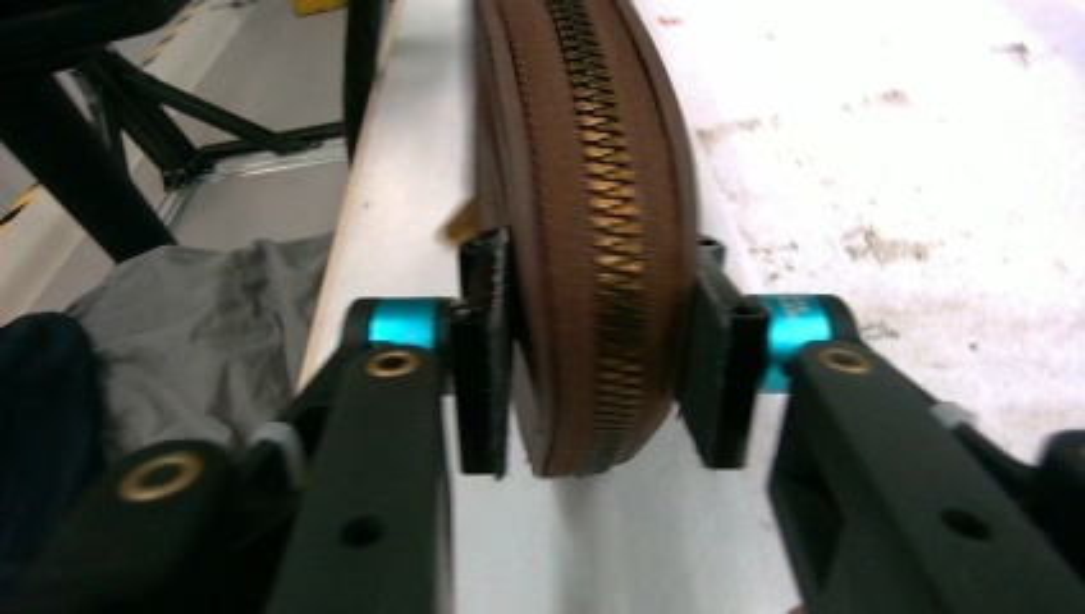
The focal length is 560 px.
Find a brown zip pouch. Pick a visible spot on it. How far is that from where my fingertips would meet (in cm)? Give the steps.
Where the fingertips would meet: pixel (586, 338), depth ≈ 11.2 cm
Brown zip pouch: pixel (582, 154), depth ≈ 8.8 cm
Ahead = object depth - fingertip depth = 8.8 - 11.2 = -2.4 cm
Right of the fingertips ≈ -0.3 cm
Down from the fingertips ≈ -3.1 cm
Total distance = sqrt(ahead^2 + right^2 + down^2) = sqrt((-2.4)^2 + (-0.3)^2 + (-3.1)^2) = 3.9 cm
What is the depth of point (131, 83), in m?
1.238
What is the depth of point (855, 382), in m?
0.069
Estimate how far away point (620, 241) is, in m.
0.088
